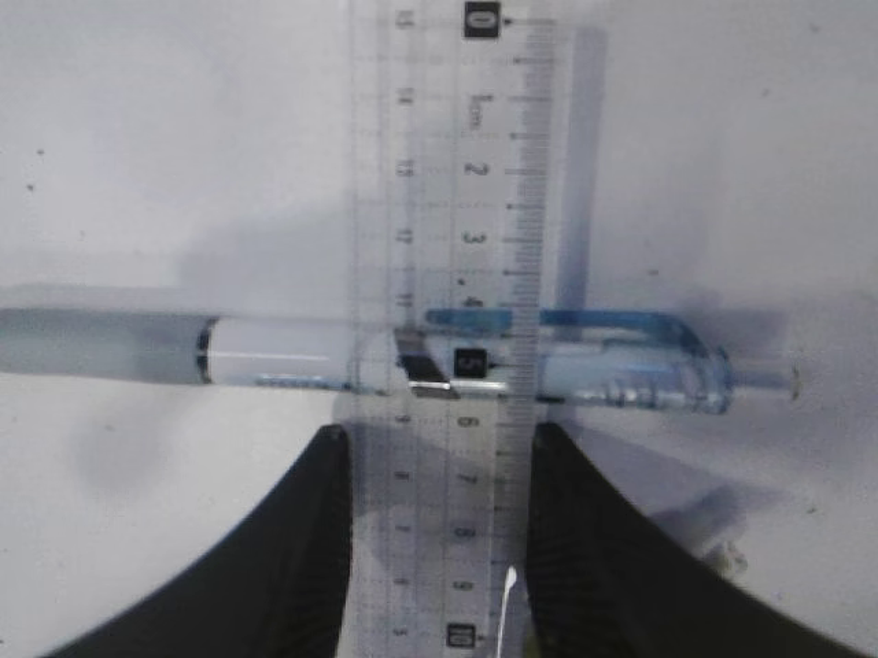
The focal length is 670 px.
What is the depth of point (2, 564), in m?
0.14
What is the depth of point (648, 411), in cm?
11.8
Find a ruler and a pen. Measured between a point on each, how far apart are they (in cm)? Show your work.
Ruler: at (453, 92), depth ≈ 10.5 cm
Pen: at (633, 359), depth ≈ 10.8 cm
Offset across the image ≈ 5.1 cm
Depth offset = 10.8 - 10.5 = 0.3 cm
Total distance = √(offset across the image² + depth offset²) = √(5.1² + 0.3²) = 5.1 cm
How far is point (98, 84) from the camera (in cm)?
11.1
